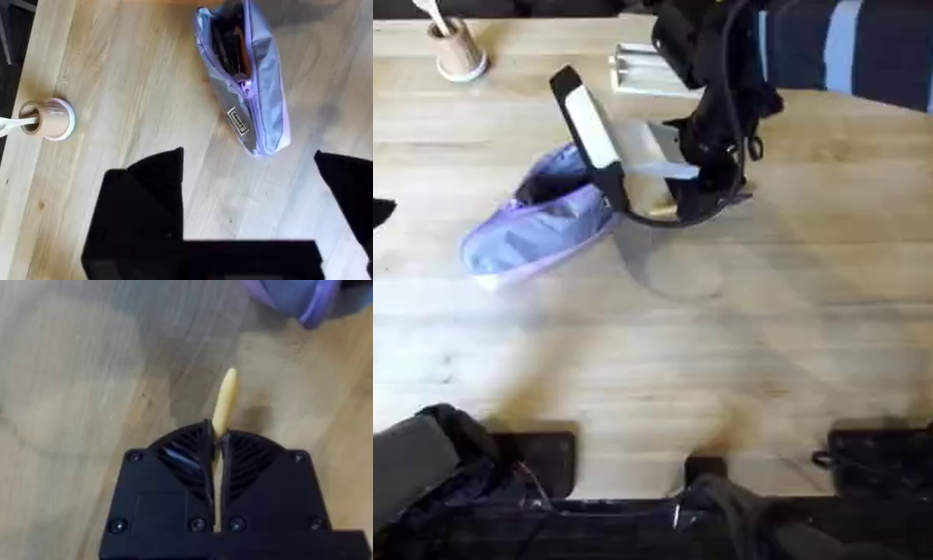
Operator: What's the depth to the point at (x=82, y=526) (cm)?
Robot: 25.6
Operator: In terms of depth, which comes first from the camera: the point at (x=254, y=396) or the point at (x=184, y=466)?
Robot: point at (x=184, y=466)
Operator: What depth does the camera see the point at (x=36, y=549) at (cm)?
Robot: 26.5
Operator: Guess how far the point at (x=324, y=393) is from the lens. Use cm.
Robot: 21.3
